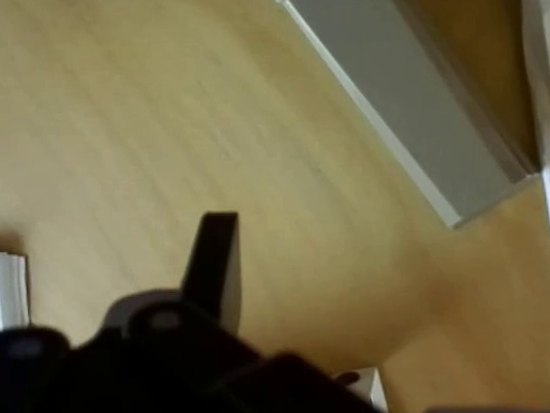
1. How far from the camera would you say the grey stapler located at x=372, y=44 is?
About 233 mm.
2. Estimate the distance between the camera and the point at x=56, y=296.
About 332 mm.
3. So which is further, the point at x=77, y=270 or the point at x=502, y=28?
The point at x=77, y=270.
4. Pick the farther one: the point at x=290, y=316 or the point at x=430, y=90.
The point at x=290, y=316.
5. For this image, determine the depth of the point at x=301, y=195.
About 298 mm.
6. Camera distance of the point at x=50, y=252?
About 328 mm.
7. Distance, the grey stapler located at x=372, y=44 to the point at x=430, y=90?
About 23 mm.
